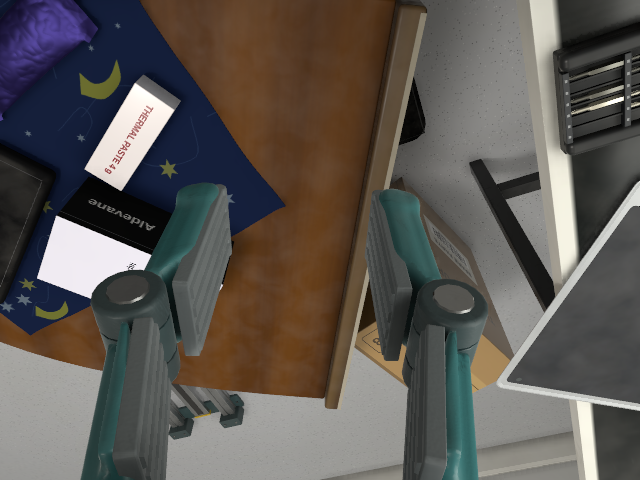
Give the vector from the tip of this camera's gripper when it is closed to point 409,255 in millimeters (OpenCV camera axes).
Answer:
(27, 1, -22)

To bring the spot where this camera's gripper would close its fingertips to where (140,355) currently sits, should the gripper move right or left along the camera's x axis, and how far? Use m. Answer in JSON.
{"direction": "left", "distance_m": 0.026}

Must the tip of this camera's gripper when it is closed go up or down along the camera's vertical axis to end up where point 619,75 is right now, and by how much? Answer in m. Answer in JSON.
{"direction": "up", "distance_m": 0.094}

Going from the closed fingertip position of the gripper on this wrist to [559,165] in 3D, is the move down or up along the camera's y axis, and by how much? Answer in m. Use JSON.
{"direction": "up", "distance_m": 0.050}

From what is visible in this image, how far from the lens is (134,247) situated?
20.98 inches

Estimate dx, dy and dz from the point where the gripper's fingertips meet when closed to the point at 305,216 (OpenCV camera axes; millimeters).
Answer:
(-12, -32, 475)

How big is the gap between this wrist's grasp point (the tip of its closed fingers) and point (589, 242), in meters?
0.292

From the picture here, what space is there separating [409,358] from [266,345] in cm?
66.4

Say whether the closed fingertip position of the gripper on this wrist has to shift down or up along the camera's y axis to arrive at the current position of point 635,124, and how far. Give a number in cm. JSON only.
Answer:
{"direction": "up", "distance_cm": 7.0}

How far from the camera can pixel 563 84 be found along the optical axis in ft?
0.883

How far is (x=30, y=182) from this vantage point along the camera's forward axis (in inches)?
22.10

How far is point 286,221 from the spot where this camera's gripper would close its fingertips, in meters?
0.482

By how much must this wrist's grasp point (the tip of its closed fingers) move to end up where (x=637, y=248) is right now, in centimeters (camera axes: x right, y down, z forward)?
(23.4, 0.4, 21.2)

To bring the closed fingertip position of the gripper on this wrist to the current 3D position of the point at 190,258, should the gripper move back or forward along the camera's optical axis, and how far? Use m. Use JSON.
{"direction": "back", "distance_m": 0.025}

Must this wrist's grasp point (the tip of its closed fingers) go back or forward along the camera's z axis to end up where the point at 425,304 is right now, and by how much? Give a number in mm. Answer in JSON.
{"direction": "back", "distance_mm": 36}

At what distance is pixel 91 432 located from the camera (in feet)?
0.274

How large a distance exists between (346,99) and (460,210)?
0.771 metres

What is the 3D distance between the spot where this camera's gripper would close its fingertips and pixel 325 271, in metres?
0.529

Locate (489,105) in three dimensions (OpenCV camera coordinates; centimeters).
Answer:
(37.0, -29.4, 105.9)

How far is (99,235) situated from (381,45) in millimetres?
357
